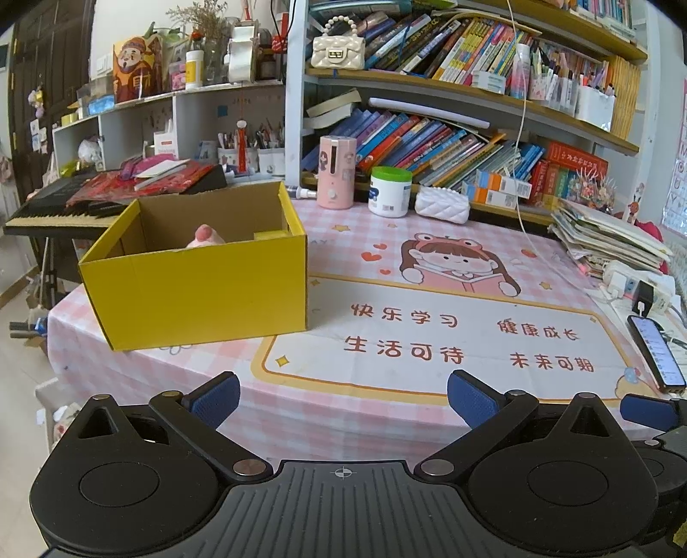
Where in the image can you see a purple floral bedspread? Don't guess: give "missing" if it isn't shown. missing
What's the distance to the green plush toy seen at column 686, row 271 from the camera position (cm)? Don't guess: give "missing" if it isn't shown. missing
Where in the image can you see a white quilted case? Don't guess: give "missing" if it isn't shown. column 442, row 205
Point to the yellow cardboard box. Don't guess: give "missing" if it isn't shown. column 198, row 288
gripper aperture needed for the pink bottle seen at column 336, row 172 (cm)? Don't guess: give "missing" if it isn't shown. 8 cm.
